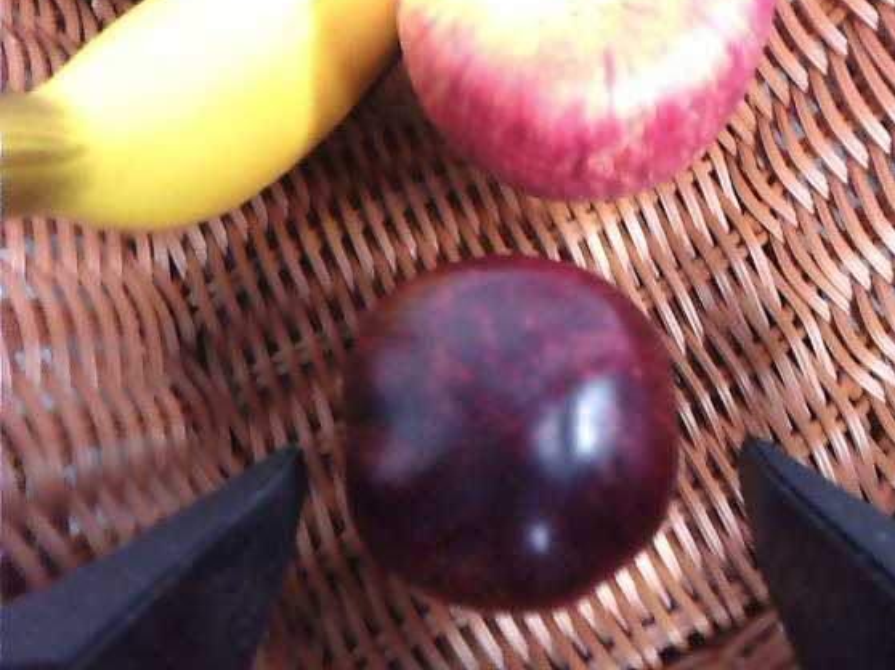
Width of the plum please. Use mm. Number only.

51

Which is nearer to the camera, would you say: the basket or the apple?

apple

